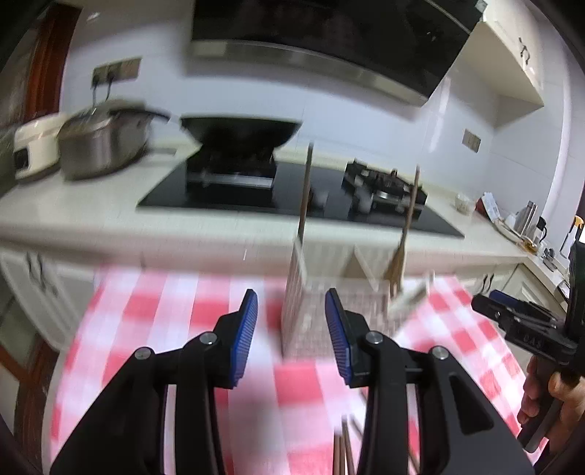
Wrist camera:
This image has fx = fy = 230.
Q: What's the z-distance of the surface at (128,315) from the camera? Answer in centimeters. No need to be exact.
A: 26 cm
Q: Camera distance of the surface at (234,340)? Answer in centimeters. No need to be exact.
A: 8 cm
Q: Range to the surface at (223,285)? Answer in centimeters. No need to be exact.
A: 36 cm
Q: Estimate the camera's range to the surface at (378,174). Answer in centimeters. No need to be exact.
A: 57 cm
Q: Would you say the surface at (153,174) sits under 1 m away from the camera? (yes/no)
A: yes
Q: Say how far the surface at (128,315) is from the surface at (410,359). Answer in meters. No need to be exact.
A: 0.35 m
